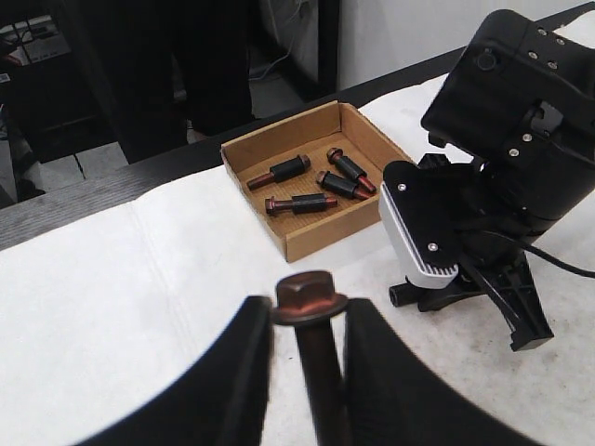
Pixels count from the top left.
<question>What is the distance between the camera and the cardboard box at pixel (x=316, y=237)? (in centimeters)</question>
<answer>42.0 centimeters.</answer>
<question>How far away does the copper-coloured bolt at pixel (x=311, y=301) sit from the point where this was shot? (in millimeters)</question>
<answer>112 millimeters.</answer>
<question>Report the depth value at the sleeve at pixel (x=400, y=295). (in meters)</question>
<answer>0.384 meters.</answer>
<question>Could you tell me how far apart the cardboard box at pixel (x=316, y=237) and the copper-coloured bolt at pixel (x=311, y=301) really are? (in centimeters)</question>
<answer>30.8 centimeters.</answer>
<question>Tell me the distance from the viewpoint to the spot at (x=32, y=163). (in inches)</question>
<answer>64.0 inches.</answer>
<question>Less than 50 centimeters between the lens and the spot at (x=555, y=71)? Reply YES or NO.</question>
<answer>YES.</answer>
